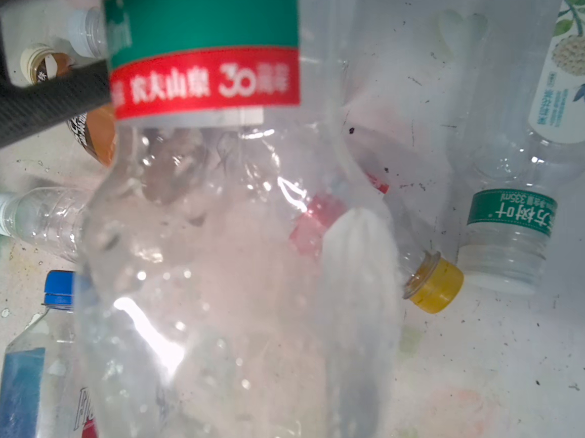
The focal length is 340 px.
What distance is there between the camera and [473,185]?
0.262 metres

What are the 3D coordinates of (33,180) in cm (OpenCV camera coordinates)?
(-22.0, -3.1, 26.5)

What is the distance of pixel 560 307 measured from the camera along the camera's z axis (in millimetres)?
246

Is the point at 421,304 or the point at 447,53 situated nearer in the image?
the point at 421,304

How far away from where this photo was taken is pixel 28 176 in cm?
26.6

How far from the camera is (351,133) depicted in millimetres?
271

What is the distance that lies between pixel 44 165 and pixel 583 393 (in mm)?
419

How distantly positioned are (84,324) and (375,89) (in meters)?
0.261

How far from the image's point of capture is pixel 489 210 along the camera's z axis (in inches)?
8.56

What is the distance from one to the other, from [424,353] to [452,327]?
0.025m

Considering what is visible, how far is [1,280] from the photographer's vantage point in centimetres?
24.8

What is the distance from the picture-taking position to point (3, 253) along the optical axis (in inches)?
9.94

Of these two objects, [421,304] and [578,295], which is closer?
[421,304]

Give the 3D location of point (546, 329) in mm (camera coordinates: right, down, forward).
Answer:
(162, 68, 243)

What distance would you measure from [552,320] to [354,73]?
0.683 ft

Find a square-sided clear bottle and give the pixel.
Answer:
(222, 278)

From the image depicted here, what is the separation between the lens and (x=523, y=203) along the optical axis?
211mm

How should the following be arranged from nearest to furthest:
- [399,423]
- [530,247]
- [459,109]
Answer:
[530,247] < [399,423] < [459,109]
